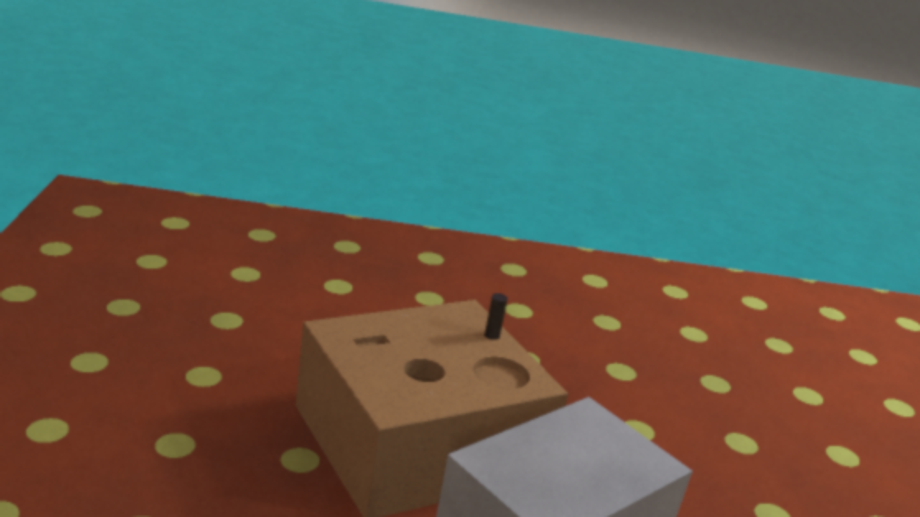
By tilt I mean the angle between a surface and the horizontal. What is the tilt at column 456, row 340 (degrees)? 0°
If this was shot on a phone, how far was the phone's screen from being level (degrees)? 64°
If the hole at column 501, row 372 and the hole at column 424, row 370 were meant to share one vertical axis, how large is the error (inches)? 1.3 in
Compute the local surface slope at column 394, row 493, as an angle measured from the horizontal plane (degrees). 90°
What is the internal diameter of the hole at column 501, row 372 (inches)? 1.0 in
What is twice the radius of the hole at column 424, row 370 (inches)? 0.7 in
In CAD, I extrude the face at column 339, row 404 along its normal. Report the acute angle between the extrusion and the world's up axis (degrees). 90°
